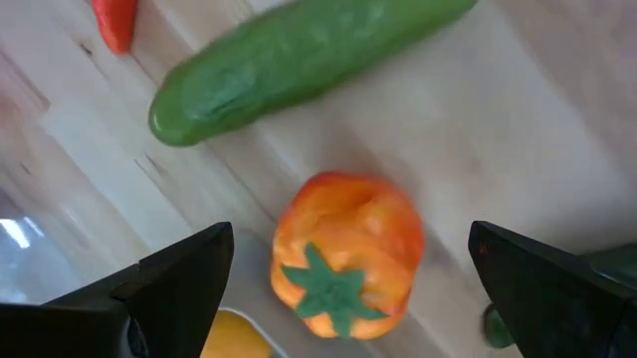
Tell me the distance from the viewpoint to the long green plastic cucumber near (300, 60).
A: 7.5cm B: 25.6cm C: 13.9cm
C
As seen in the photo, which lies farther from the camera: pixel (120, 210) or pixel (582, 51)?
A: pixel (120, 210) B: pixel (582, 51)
A
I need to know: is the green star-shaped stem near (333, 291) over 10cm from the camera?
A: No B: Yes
B
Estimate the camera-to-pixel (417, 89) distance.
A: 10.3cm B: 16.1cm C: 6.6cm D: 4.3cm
B
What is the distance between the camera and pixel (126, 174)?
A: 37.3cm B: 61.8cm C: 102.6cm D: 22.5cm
D
